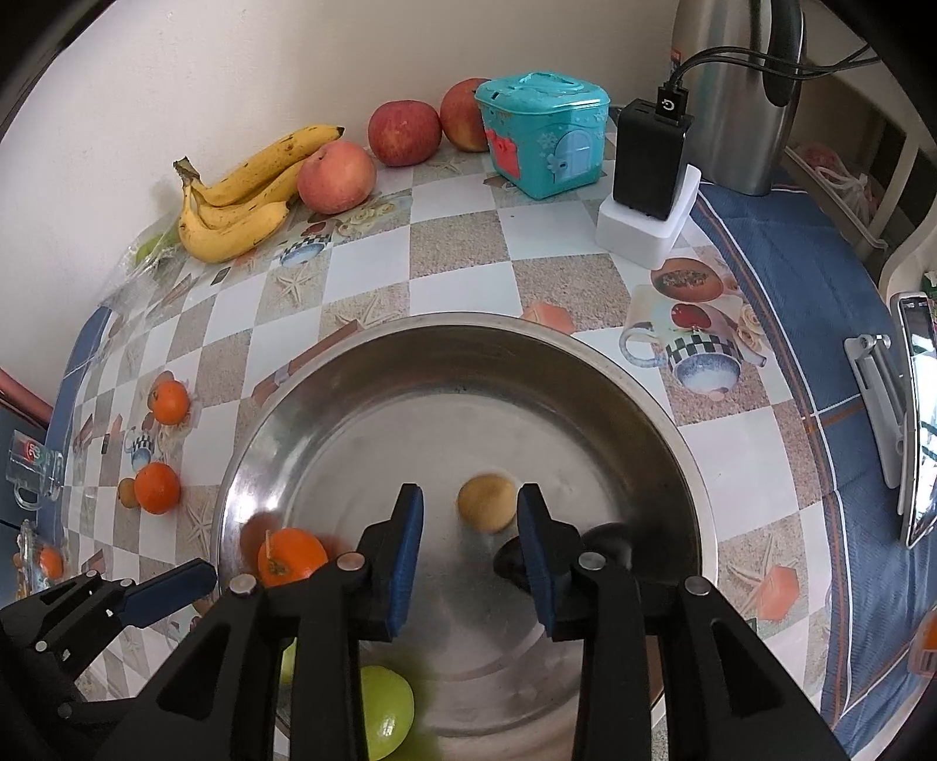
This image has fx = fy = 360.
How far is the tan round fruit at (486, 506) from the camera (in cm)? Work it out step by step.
True size ≈ 2.7 cm
Edge pixels: (486, 473), (486, 532)
Size in the image = 532 - 473 = 59 px
Distance from the camera = focal length · true size / size in the image = 360 · 2.7 / 59 = 16.5 cm
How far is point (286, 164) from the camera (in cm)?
27.5
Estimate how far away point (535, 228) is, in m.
0.226
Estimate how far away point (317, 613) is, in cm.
6.0
